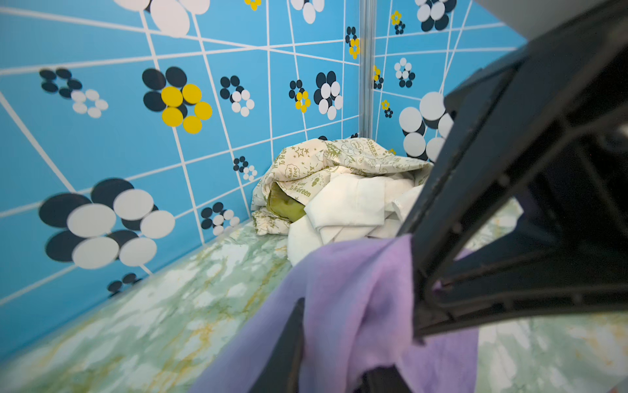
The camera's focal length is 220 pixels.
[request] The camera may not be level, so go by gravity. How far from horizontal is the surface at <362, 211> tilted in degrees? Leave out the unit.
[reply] 32
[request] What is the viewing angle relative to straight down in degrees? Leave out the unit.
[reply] 57
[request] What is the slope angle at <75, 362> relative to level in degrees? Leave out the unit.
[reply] 0
